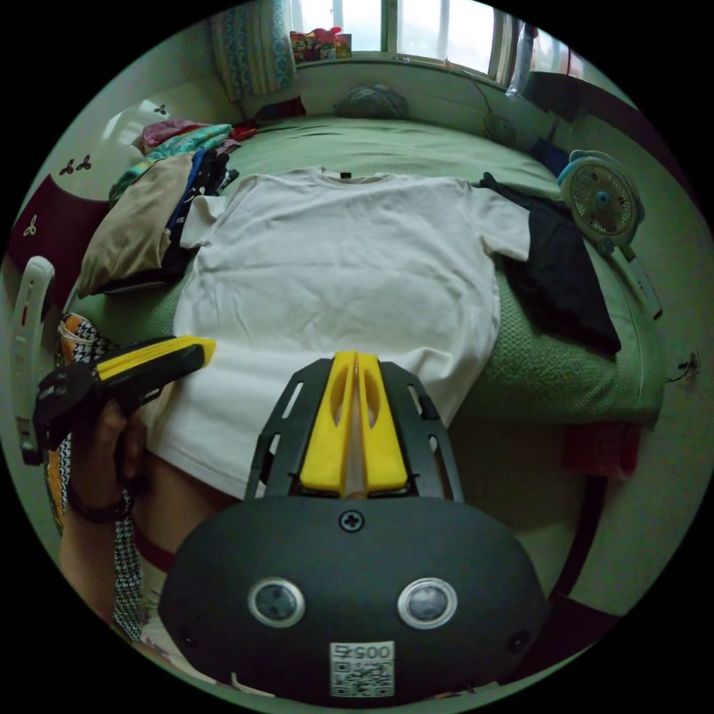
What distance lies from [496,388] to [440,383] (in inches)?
4.12

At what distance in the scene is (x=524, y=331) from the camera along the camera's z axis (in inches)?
9.34

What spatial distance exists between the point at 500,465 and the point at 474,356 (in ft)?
2.416

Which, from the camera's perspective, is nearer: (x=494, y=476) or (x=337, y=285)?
(x=337, y=285)

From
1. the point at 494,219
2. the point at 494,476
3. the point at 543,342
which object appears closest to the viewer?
the point at 543,342

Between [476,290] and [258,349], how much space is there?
300 millimetres

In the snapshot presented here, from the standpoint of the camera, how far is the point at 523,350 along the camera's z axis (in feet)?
0.768

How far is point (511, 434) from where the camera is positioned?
0.679m

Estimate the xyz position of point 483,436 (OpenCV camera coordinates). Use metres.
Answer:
(0.489, 0.303, 0.688)

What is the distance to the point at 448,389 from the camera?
22.3 centimetres

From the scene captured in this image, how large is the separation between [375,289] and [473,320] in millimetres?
131

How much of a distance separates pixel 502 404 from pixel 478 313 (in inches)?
5.47

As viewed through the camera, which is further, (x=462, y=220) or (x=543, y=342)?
(x=462, y=220)

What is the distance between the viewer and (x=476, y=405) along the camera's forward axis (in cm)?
26.4

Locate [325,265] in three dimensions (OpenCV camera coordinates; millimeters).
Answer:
(-45, -129, 280)

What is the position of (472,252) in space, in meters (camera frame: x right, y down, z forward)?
(0.180, -0.166, 0.278)

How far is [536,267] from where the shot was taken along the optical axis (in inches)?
9.21

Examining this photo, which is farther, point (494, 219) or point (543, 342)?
point (494, 219)

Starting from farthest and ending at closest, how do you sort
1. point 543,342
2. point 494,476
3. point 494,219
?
point 494,476
point 494,219
point 543,342

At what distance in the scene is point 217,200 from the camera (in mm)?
335

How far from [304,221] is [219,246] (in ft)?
0.568

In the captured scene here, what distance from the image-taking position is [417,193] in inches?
12.84

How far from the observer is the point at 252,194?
1.212 feet
